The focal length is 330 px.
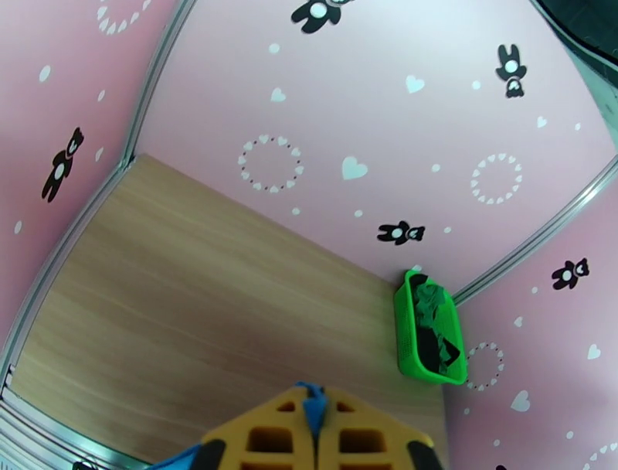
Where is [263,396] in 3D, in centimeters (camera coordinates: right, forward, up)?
(-10.0, 59.6, -31.3)

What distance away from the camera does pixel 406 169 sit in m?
0.798

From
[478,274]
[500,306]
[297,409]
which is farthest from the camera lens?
[478,274]

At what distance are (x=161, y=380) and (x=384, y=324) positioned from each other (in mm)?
667

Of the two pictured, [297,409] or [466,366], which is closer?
[297,409]

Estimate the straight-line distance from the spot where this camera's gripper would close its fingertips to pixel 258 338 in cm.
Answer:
62.0

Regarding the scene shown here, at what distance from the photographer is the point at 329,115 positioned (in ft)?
2.335

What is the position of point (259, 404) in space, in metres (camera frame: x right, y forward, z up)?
(-0.106, 0.582, -0.325)

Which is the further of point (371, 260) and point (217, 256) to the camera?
point (371, 260)

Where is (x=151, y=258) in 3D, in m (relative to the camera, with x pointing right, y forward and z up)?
(-0.345, 0.632, -0.036)

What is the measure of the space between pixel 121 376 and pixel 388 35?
845 mm

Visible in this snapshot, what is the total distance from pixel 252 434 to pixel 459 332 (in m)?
1.085

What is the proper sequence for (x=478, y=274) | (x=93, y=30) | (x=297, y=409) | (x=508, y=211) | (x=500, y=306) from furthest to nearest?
(x=478, y=274)
(x=500, y=306)
(x=508, y=211)
(x=93, y=30)
(x=297, y=409)

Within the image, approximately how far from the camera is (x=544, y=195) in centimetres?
80.6

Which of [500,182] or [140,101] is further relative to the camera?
[500,182]

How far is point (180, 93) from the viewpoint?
670 millimetres

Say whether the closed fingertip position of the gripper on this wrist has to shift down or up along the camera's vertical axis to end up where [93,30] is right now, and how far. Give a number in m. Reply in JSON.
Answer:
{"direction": "up", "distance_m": 0.353}

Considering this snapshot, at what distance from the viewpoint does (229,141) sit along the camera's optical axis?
0.765 metres

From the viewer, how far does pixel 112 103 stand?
519mm

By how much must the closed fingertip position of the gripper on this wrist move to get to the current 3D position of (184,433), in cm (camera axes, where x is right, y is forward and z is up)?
(-22.9, 36.8, -28.8)

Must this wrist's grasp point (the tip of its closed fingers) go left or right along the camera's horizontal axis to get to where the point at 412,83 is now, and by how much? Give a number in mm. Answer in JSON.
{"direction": "right", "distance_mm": 221}

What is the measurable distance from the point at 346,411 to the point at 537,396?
37.75 inches

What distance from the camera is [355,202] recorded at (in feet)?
2.883

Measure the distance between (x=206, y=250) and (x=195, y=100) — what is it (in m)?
0.364

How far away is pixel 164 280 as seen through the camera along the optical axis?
0.622m

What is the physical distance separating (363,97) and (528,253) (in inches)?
29.94

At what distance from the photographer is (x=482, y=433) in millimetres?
763
